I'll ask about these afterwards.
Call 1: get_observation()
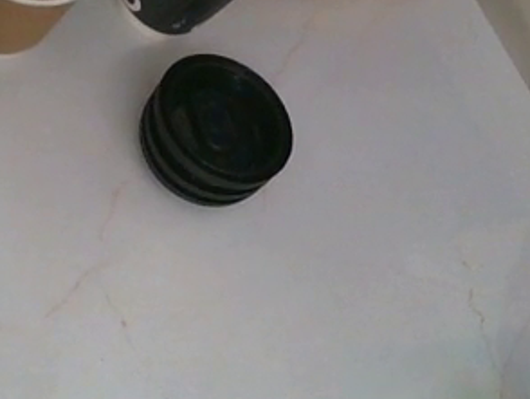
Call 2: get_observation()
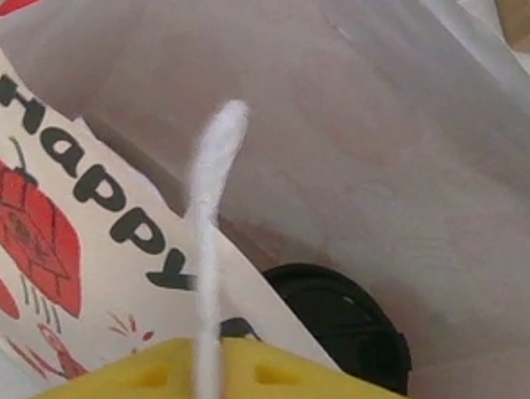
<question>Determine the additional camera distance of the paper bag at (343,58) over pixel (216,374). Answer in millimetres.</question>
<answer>The paper bag at (343,58) is 171 millimeters farther back.</answer>
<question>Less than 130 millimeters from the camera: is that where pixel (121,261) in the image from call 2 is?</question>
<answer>no</answer>
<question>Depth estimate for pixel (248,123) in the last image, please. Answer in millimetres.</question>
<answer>That's 318 millimeters.</answer>
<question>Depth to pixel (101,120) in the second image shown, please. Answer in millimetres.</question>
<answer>The camera is 375 millimeters from pixel (101,120) in the second image shown.</answer>
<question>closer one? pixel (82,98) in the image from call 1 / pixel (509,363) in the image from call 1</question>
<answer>pixel (82,98) in the image from call 1</answer>
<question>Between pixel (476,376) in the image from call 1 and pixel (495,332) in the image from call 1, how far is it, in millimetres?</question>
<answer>About 38 millimeters, straight-line.</answer>
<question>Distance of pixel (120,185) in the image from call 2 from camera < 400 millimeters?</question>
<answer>yes</answer>
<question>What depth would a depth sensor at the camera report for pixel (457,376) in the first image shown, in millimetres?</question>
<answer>Estimated at 517 millimeters.</answer>
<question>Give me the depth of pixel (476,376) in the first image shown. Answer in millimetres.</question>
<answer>That's 527 millimeters.</answer>
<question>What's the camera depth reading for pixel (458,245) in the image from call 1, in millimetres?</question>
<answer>Approximately 554 millimeters.</answer>
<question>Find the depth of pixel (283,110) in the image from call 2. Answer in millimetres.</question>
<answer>Somewhere near 299 millimeters.</answer>
